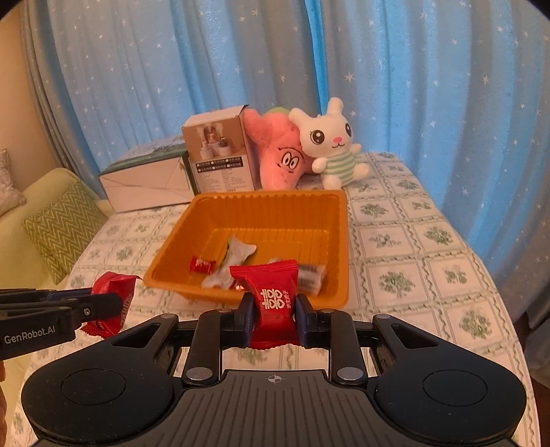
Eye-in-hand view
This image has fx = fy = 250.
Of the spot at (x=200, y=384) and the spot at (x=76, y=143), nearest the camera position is the spot at (x=200, y=384).
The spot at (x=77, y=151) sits 42.4 inches from the camera.
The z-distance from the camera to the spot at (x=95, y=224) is 42.6 inches.
